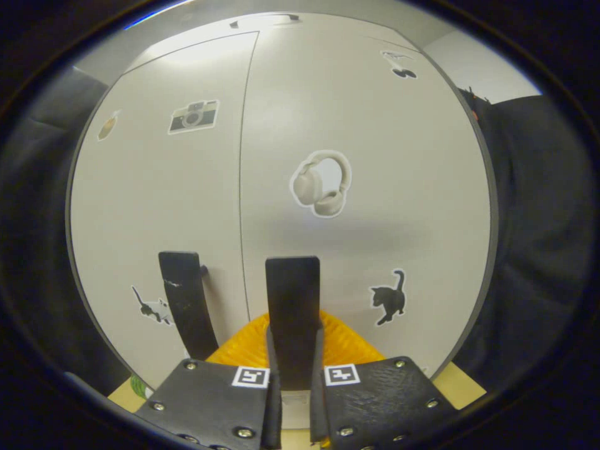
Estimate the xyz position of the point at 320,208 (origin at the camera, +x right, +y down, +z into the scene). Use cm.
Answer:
(1.5, -1.3, 14.2)

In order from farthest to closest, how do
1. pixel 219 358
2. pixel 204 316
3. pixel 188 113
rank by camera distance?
pixel 188 113 > pixel 204 316 > pixel 219 358

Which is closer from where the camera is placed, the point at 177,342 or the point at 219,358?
the point at 219,358

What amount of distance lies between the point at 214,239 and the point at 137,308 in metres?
0.14

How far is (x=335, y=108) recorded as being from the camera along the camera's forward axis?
0.14 m

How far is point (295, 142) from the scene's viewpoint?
5.52 inches

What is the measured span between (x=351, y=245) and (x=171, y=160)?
16.8 centimetres

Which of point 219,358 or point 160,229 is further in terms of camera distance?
point 160,229

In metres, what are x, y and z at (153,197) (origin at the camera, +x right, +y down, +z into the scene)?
(-0.126, -0.028, 0.138)

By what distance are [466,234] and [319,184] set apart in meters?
0.15

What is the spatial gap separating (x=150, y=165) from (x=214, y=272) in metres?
0.12

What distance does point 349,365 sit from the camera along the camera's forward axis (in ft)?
0.21

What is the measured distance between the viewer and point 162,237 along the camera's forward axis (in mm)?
139

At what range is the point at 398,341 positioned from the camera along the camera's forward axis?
149mm

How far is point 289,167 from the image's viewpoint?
0.14 meters

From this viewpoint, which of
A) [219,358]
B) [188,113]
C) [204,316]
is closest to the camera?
[219,358]

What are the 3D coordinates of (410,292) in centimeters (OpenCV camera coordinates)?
(9.7, 6.6, 14.6)

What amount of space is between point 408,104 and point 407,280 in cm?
18.8

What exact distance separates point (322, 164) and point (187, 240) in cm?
12.4

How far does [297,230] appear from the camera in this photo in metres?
0.14

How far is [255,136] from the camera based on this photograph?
0.14 metres

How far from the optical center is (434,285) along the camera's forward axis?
5.75 inches

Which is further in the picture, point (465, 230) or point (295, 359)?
point (465, 230)
